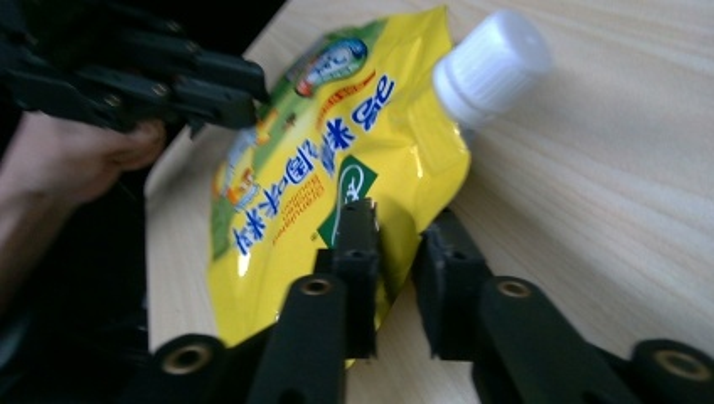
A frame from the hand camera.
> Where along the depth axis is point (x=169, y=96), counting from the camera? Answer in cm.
19.3
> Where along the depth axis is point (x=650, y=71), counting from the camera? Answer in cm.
11.3
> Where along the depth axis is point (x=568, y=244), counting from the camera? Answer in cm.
10.7
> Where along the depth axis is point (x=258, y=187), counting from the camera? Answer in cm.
18.0
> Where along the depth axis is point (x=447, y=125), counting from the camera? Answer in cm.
8.6
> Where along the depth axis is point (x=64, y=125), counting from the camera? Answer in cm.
22.6
